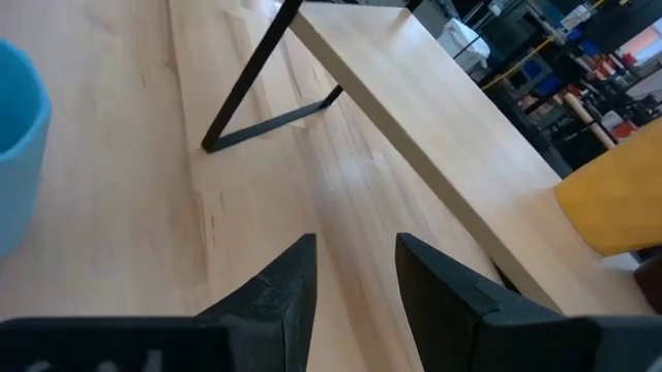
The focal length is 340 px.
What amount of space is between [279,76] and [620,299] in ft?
1.28

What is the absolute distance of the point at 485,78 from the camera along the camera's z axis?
290.1cm

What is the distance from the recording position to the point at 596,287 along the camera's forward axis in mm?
232

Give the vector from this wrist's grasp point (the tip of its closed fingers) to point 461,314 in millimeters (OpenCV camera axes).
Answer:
(16, 6, -44)

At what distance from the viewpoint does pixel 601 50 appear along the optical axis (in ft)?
7.46

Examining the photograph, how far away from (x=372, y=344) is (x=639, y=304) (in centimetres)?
21.3

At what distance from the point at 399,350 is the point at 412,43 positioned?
0.871ft

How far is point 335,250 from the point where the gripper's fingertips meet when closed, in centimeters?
20.6

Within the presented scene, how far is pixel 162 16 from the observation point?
350 mm

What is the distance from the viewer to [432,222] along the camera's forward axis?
43.0 cm

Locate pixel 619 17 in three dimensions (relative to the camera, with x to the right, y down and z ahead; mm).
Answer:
(1884, -1110, 2152)

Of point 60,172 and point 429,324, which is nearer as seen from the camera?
point 429,324

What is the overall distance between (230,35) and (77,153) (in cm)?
24.1

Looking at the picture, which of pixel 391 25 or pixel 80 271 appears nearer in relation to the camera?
pixel 80 271

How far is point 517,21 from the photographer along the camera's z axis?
2.70 meters

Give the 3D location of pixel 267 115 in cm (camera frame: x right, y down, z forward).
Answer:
(-6.5, -7.8, 35.9)

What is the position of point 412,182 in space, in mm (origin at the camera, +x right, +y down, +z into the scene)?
(114, -8, 454)

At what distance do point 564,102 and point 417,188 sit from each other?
2.59 metres

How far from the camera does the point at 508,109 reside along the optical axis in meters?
2.38

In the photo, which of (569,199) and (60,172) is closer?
(60,172)

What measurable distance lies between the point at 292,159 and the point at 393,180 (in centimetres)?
15.0

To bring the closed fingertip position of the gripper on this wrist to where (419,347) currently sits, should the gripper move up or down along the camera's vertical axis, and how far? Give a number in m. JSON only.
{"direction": "down", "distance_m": 0.023}

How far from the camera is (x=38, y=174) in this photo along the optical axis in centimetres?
14.9

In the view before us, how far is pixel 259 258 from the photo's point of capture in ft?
0.86

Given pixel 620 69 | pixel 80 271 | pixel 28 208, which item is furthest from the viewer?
pixel 620 69

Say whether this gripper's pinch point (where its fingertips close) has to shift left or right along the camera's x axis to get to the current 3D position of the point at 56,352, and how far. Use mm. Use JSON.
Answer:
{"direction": "left", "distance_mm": 39}

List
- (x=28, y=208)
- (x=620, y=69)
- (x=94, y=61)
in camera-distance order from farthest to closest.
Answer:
1. (x=620, y=69)
2. (x=94, y=61)
3. (x=28, y=208)
